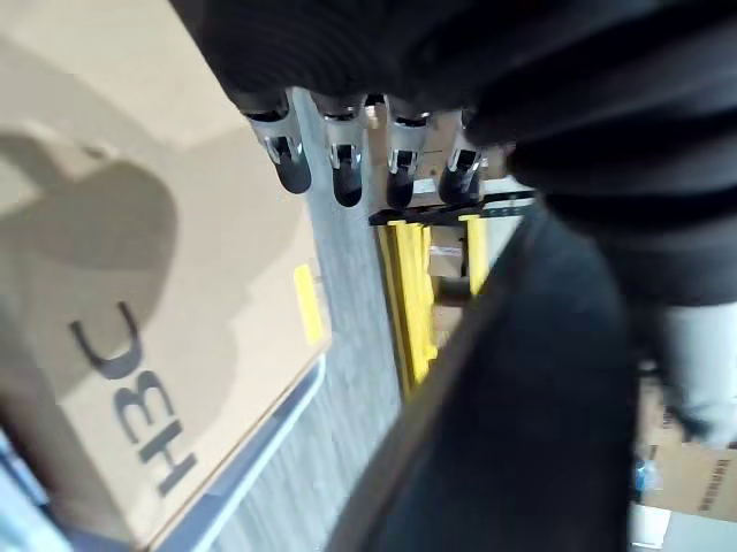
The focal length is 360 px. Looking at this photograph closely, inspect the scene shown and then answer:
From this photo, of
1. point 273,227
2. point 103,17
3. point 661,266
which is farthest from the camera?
point 273,227

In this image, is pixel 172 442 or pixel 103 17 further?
pixel 172 442

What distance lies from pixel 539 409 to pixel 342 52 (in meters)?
0.092

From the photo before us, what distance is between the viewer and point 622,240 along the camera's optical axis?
6.7 centimetres

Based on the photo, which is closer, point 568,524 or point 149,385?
point 568,524

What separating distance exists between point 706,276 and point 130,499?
0.333 meters

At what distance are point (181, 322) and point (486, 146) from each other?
273mm

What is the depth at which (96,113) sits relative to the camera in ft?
0.706

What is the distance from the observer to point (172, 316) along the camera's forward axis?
0.885 feet

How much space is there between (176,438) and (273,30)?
0.984 ft

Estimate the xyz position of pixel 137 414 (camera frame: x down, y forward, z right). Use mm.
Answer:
(82, 253, -167)

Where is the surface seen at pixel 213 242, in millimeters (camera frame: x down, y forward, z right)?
(-46, 299, -135)

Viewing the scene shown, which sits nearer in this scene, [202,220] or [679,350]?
[679,350]

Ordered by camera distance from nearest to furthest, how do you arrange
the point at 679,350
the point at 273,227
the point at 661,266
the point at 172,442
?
the point at 661,266 → the point at 679,350 → the point at 172,442 → the point at 273,227

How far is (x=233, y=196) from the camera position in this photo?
1.036 ft

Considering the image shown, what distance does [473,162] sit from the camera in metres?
0.137

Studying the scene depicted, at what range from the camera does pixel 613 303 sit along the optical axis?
0.121 meters

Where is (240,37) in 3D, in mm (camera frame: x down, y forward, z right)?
(-49, 68, -26)

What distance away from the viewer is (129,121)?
23.3 cm

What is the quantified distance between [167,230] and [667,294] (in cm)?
28.7

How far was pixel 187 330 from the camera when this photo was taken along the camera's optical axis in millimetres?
281

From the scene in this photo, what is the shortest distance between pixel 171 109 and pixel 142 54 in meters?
0.034

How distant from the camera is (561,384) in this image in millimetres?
99
